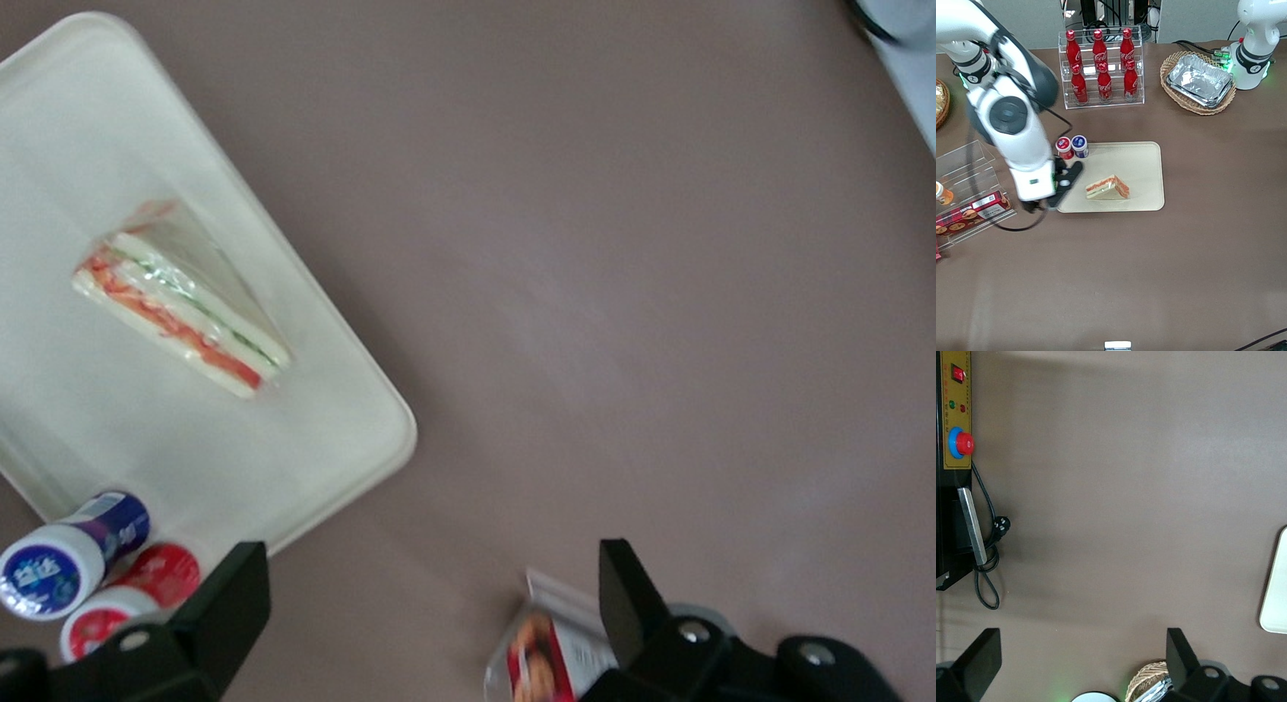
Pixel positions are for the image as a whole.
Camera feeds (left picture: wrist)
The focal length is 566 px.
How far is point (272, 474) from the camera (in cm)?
43.0
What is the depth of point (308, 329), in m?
0.419
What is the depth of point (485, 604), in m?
0.457
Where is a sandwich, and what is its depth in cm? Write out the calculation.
Position in the image: (182, 315)
Opposite edges: (114, 232), (279, 371)
Size in pixels = √((279 - 114)² + (371 - 232)²) = 216 px
Actual size ≈ 12.9 cm
Depth = focal length × actual size / size in pixels = 566 × 12.9 / 216 = 33.8 cm
